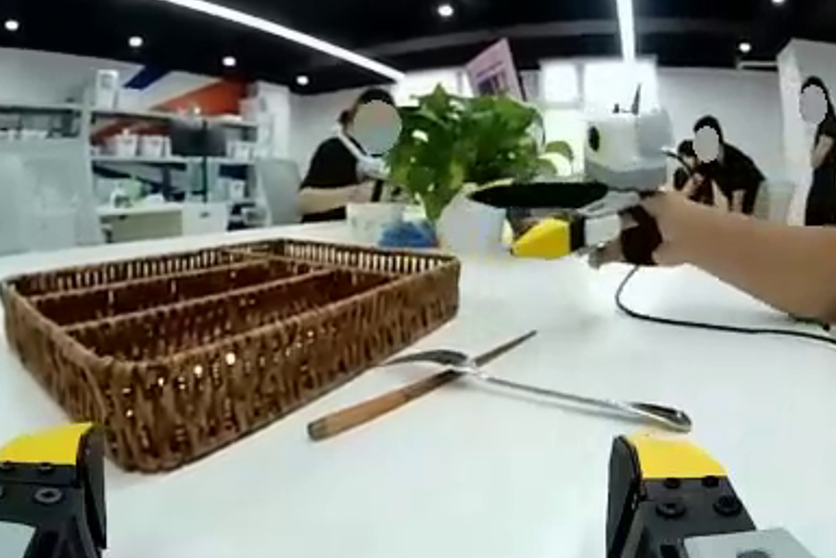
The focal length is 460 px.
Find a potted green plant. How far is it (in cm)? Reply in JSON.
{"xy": [459, 146], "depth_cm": 78.2}
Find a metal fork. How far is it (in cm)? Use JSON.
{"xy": [656, 413], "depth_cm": 18.2}
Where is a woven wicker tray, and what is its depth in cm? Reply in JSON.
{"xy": [198, 331], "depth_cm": 27.8}
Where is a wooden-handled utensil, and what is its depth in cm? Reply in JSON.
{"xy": [359, 413], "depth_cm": 21.1}
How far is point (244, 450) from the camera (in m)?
0.178
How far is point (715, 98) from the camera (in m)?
3.684
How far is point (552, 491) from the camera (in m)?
0.140
